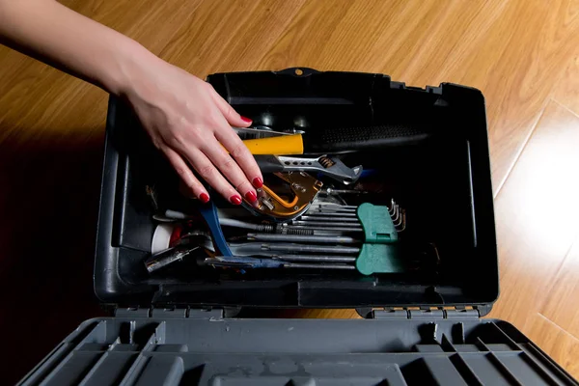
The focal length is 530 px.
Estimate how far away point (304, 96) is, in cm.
58.9
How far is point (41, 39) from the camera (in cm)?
45.9
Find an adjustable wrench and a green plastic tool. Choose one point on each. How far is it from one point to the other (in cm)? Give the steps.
Adjustable wrench: pixel (310, 166), depth ≈ 57.8 cm
Green plastic tool: pixel (378, 241), depth ≈ 58.4 cm
Offset across the image ≈ 11.1 cm
Depth offset = 58.4 - 57.8 = 0.6 cm
Straight-line distance = sqrt(offset across the image^2 + depth offset^2) = sqrt(11.1^2 + 0.6^2) = 11.1 cm
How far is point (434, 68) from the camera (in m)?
0.741
